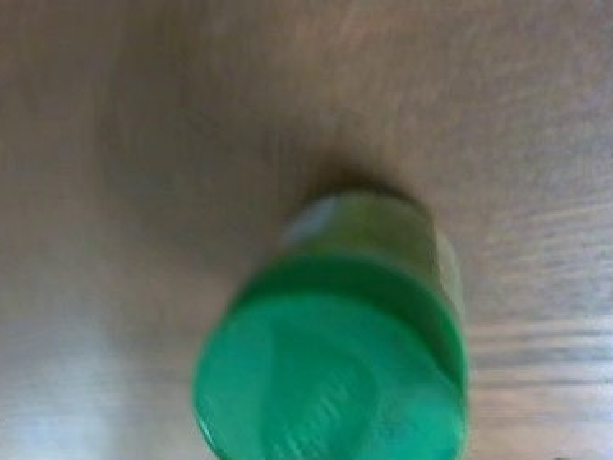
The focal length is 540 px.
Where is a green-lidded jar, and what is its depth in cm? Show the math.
Location: (331, 375)
Edges: (202, 354), (465, 354)
Size in the image = 465 − 202 = 263 px
True size ≈ 6.2 cm
Distance = focal length × true size / size in the image = 540 × 6.2 / 263 = 12.7 cm
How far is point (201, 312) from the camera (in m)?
0.225
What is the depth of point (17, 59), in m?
0.199
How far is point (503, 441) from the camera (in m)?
0.211
